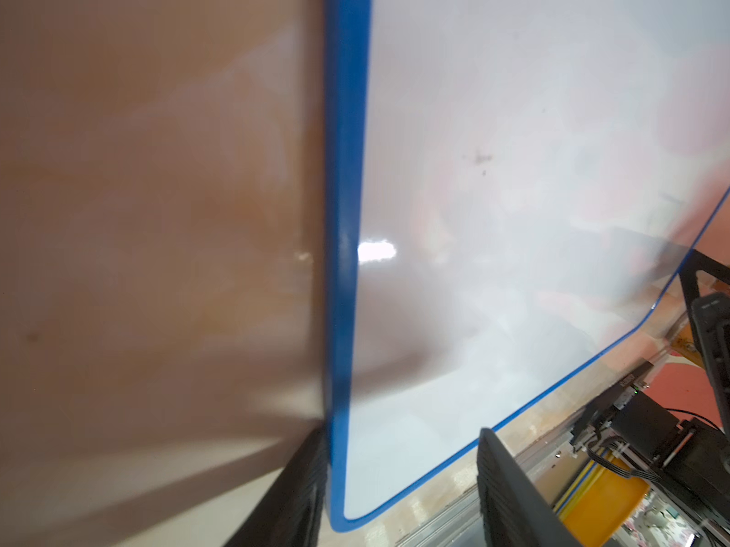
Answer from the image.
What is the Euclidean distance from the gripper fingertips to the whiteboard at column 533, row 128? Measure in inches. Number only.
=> 3.5
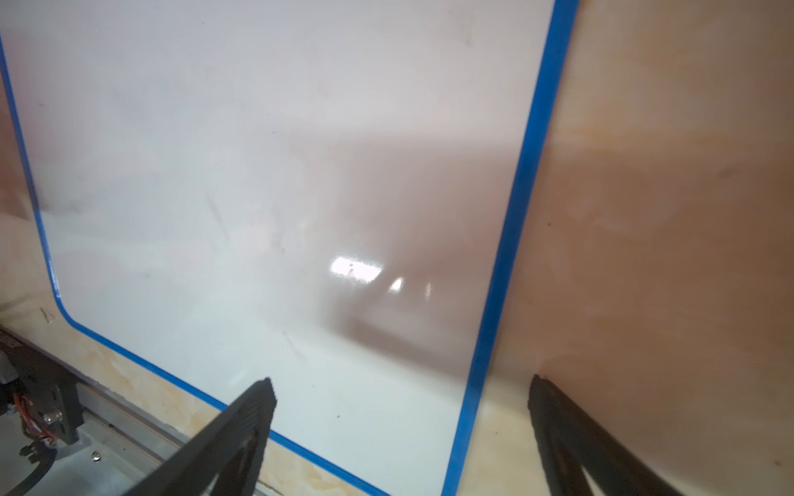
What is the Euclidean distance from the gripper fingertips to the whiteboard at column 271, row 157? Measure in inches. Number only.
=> 4.0
